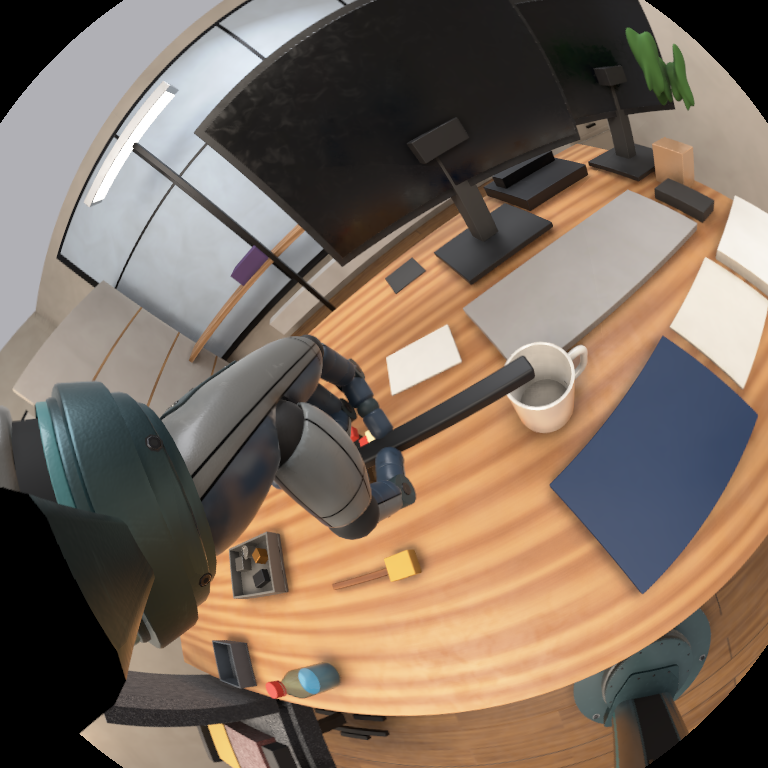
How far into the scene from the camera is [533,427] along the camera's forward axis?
1.091 ft

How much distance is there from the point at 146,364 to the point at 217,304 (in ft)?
3.034

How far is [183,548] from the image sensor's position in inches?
1.41

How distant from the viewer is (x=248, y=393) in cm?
7.2

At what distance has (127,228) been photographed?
1396 mm

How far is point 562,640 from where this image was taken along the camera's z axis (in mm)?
185

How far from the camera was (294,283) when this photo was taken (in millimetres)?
2357

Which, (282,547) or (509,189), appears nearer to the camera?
(282,547)

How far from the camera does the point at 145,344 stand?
163.8 cm

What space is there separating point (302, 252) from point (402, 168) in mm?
2046

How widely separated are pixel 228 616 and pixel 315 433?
880mm

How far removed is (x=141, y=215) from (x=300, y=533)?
105.00 inches

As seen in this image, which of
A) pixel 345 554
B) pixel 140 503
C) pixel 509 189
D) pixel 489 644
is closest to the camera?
pixel 140 503

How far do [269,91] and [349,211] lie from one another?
303mm

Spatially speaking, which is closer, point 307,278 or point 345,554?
point 345,554

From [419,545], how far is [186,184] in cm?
201.6

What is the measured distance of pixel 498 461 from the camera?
363mm

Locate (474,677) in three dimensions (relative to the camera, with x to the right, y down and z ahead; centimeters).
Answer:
(12.2, 39.5, 21.1)

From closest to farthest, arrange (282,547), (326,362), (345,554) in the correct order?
(326,362), (345,554), (282,547)

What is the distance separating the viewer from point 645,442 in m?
0.230

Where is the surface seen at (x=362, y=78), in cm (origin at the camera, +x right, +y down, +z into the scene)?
(-3.6, -51.7, 26.7)

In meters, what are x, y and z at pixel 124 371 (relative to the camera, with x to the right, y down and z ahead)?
(-1.824, -0.088, 1.365)

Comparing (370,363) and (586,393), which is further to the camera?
(370,363)
